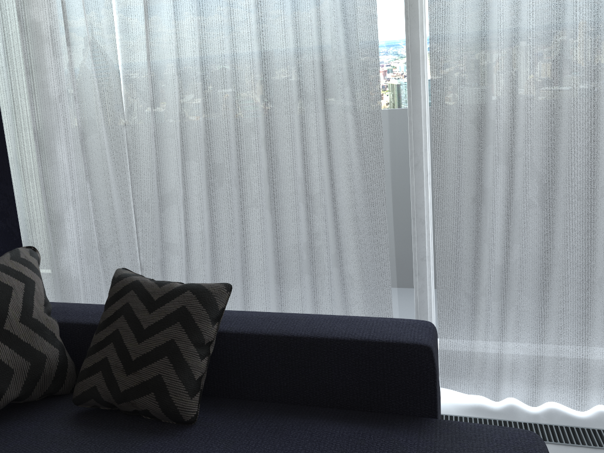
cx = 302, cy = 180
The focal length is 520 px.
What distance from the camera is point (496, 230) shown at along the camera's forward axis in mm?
1891

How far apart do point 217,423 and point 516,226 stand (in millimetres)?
1201

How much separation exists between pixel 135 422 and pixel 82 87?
1.46 metres

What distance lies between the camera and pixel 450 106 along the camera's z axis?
1.86m

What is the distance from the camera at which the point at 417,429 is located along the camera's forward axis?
1.33 metres

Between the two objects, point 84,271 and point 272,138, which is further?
point 84,271

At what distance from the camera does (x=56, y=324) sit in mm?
1627

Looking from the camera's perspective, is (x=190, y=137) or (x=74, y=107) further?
(x=74, y=107)

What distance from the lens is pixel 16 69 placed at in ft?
7.83

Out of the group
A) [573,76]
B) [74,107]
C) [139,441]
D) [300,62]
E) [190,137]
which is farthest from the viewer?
[74,107]

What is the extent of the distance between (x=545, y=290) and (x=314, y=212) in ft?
2.90

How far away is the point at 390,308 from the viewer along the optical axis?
2.07 meters

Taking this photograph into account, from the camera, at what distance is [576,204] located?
1799 mm

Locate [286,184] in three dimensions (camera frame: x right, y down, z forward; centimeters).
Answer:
(-6, 2, 212)

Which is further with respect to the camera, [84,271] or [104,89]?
[84,271]

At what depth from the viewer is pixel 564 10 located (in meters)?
1.69

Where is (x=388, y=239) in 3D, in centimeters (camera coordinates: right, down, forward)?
(34, 23, 203)

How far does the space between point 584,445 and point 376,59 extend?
1478 millimetres

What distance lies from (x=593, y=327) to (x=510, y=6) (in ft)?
3.76

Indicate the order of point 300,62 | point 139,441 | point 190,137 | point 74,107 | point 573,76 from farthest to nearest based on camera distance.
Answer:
point 74,107, point 190,137, point 300,62, point 573,76, point 139,441

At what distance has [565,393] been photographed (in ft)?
6.19

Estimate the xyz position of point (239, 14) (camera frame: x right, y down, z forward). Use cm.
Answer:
(-25, -66, 208)

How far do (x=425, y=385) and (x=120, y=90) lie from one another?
1679 mm
